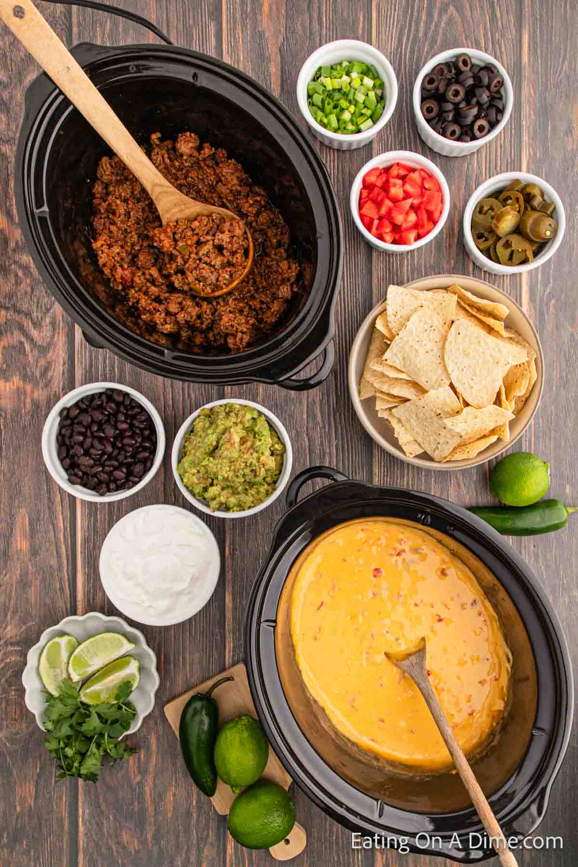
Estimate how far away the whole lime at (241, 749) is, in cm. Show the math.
Edge pixels: (240, 715), (240, 792)
Real size ≈ 6.7 cm
Apparent size = 792 − 715 = 77 px
Focal length ≈ 820 px
Depth = focal length × real size ÷ apparent size = 820 × 6.7 ÷ 77 = 71.4 cm
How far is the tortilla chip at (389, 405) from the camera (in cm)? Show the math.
Edge pixels: (375, 401), (406, 401)
Real size ≈ 2.7 cm
Apparent size = 406 − 375 = 31 px
Depth = focal length × real size ÷ apparent size = 820 × 2.7 ÷ 31 = 71.4 cm
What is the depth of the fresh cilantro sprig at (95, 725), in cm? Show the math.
Edge pixels: (69, 681), (70, 777)
Real size ≈ 8.4 cm
Apparent size = √((70 − 69)² + (777 − 681)²) = 96 px
Depth = focal length × real size ÷ apparent size = 820 × 8.4 ÷ 96 = 71.8 cm
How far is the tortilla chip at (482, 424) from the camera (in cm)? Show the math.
Edge pixels: (452, 430), (509, 411)
Real size ≈ 4.9 cm
Apparent size = √((509 − 452)² + (430 − 411)²) = 60 px
Depth = focal length × real size ÷ apparent size = 820 × 4.9 ÷ 60 = 67.0 cm
